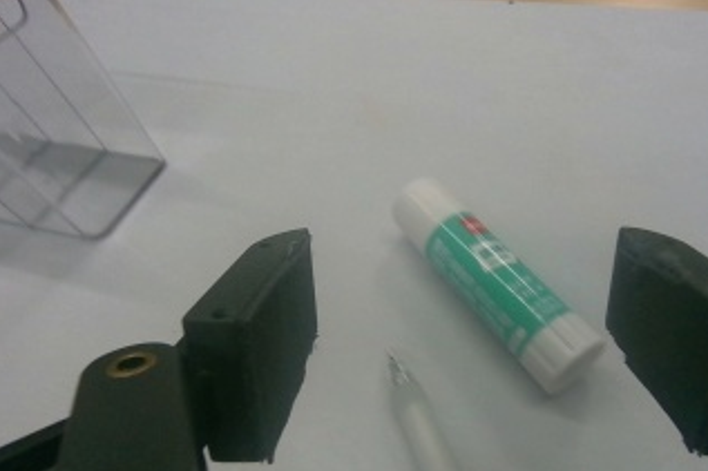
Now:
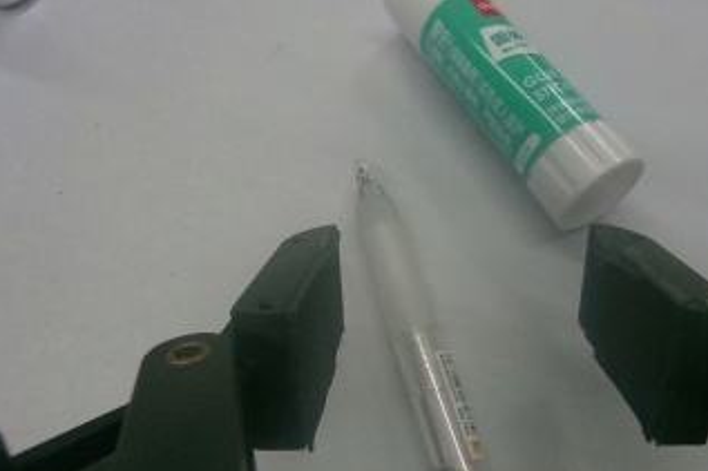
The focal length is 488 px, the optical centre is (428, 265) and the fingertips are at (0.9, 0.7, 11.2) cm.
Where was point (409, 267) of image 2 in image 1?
[438, 438]
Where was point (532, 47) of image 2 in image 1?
[511, 257]
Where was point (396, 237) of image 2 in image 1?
[425, 415]
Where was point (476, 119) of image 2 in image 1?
[475, 310]
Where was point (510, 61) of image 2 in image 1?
[497, 271]
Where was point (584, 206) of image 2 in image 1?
[564, 377]
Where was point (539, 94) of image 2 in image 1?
[521, 297]
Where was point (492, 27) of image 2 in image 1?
[481, 244]
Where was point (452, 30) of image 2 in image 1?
[450, 247]
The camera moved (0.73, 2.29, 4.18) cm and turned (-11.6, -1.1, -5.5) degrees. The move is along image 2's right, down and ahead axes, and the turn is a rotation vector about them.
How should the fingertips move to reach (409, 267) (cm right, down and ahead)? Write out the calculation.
Match in image 1: (438, 438)
Lens distortion: small
Corrected for the turn = (438, 438) rotated by (11.6, 1.1, 5.5) degrees = (435, 334)
Parallax in y = 334 − 267 = 67 px
Pixels from centre = 334 − 265 = 69 px
Depth = (focal length × move down − pixels from centre × move ahead) ÷ parallax = (488 × 2.29 − 69 × 4.18) ÷ 67 = (1117.52 − 288.42) ÷ 67 = 829.1 ÷ 67 = 12.4 cm
Right of the camera = (x − centre x) × depth ÷ focal length = (409 − 428) × 12.4 ÷ 488 = -0.5 cm
Down from the camera = (y − centre y) × depth ÷ focal length = (267 − 265) × 12.4 ÷ 488 = 0.1 cm
Offset = (right, down, depth) − fingertips = (-0.5, 0.1, 12.4) − (0.9, 0.7, 11.2) = (-1.4, -0.6, 1.2) cm
Is that point where the fingertips would close? maybe
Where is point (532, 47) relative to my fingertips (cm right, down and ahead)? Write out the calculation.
Match in image 1: (511, 257)
Lens distortion: small
Corrected for the turn = (511, 257) rotated by (11.6, 1.1, 5.5) degrees = (528, 165)
Parallax in y = 165 − 47 = 118 px
Pixels from centre = 165 − 265 = -100 px
Depth = (focal length × move down − pixels from centre × move ahead) ÷ parallax = (488 × 2.29 − (-100) × 4.18) ÷ 118 = (1117.52 − (-418)) ÷ 118 = 1535.52 ÷ 118 = 13.0 cm
Right of the camera = (x − centre x) × depth ÷ focal length = (532 − 428) × 13.0 ÷ 488 = 2.8 cm
Down from the camera = (y − centre y) × depth ÷ focal length = (47 − 265) × 13.0 ÷ 488 = -5.8 cm
Offset = (right, down, depth) − fingertips = (2.8, -5.8, 13.0) − (0.9, 0.7, 11.2) = (1.9, -6.5, 1.8) cm
Is that point where the fingertips would close? no
